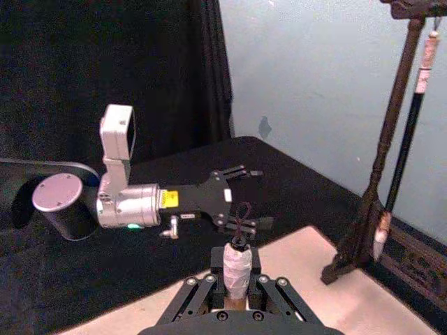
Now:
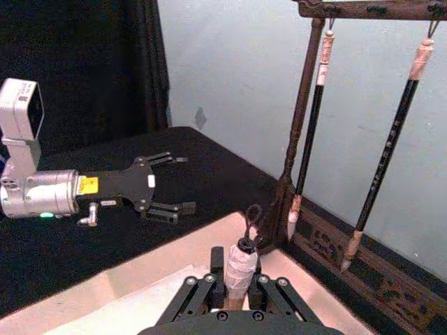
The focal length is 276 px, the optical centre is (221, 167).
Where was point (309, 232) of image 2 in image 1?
[400, 254]
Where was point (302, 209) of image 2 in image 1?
[393, 228]
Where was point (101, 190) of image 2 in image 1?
[181, 204]
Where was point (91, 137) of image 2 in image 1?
[160, 148]
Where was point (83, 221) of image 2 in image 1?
[165, 233]
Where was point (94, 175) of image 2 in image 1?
[174, 189]
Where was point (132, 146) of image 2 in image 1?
[199, 157]
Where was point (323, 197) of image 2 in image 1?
[408, 213]
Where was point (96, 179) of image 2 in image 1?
[176, 192]
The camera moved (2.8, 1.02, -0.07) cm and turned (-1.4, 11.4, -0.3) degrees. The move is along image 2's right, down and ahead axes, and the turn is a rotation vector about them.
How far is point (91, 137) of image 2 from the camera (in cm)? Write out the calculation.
In image 1: (160, 148)
Lens distortion: small
With the camera's turn undone = (160, 148) rotated by (1.4, -11.4, 0.3) degrees = (99, 139)
Shift in x = 99 - 91 = 8 px, too small to triangulate
Depth ≈ 87.3 cm
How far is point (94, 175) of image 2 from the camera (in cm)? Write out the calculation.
In image 1: (174, 189)
Lens distortion: small
With the camera's turn undone = (174, 189) rotated by (1.4, -11.4, 0.3) degrees = (115, 183)
Shift in x = 115 - 94 = 21 px
Pixels from centre = 115 - 221 = -106 px
Depth = (focal length × move right - pixels from centre × move ahead) / shift = (276 × 2.8 - (-106) × (-0.07)) / 21 = (772.8 - 7.42) / 21 = 765.38 / 21 = 36.4 cm
